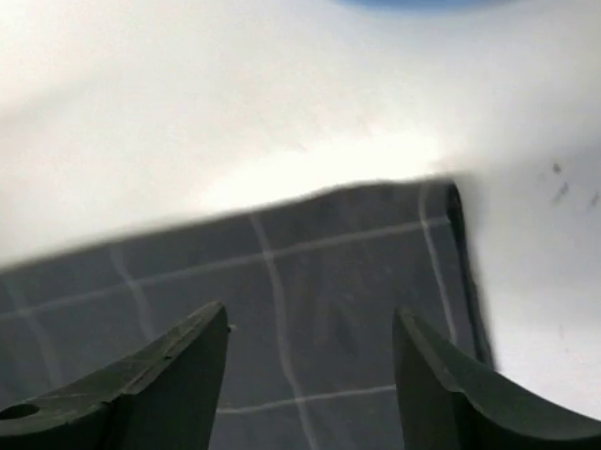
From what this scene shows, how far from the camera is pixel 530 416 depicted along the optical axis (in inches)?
2.76

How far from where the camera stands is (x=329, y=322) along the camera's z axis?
0.934 ft

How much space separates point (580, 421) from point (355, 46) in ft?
0.718

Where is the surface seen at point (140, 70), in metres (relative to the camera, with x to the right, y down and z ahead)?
(-0.090, -0.087, 0.307)

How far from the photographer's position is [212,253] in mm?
308

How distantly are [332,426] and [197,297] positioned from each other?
0.357 feet

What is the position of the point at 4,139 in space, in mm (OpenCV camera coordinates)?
(-194, -56, 358)

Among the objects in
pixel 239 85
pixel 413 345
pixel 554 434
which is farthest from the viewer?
pixel 239 85

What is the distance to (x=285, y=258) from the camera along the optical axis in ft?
0.949

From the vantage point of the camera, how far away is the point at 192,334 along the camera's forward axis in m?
0.116

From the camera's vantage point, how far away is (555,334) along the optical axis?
0.242m

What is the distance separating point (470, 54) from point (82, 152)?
0.234 meters

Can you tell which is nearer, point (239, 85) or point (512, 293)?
point (512, 293)

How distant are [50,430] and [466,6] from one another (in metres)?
0.234

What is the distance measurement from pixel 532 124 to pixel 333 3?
11.0 centimetres

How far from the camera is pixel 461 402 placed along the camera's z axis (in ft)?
0.257

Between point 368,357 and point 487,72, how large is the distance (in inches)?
6.05

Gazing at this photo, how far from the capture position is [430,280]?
10.11 inches

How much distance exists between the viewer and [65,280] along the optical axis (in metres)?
0.358

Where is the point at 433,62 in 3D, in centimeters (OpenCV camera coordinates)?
(6.1, -7.5, 24.3)

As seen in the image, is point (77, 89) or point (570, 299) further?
point (77, 89)

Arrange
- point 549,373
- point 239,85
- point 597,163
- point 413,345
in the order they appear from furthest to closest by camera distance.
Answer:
point 239,85
point 549,373
point 597,163
point 413,345

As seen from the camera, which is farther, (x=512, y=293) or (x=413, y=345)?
(x=512, y=293)
